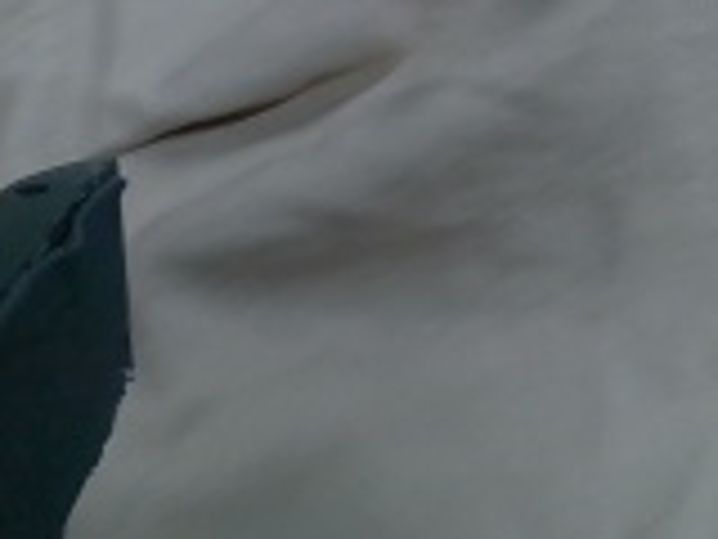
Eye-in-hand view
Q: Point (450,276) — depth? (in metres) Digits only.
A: 0.163
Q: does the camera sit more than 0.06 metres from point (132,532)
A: Yes.
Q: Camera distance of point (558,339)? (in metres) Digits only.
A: 0.161
